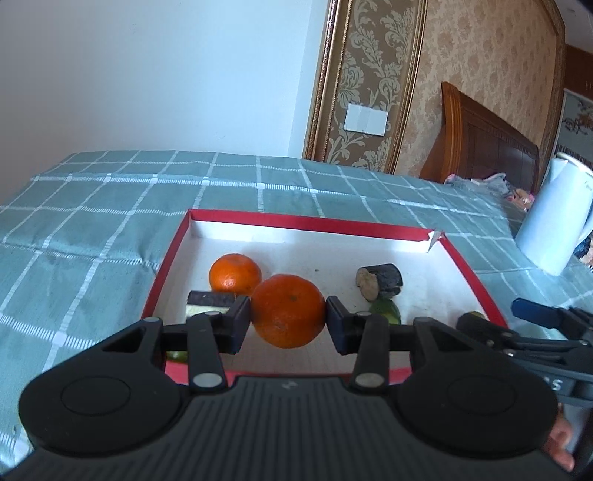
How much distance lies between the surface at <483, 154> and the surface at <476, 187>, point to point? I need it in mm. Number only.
264
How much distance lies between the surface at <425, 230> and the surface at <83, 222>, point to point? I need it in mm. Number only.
448
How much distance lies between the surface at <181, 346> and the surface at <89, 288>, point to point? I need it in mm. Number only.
188
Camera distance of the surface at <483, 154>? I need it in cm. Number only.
112.3
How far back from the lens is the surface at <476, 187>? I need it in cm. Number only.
103.4
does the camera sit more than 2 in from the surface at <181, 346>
Yep
